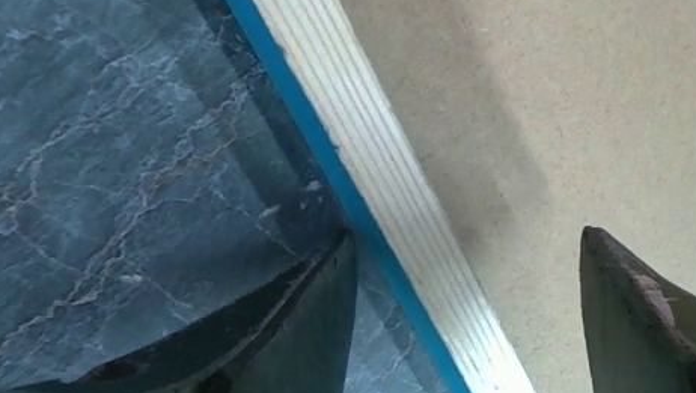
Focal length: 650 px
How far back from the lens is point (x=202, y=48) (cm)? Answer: 13.7
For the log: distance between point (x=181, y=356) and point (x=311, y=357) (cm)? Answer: 2.6
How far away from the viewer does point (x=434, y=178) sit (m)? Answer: 0.152
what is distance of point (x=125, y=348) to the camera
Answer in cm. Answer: 14.4
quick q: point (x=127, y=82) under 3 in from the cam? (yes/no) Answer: No
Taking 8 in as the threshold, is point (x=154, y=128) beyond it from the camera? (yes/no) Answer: No
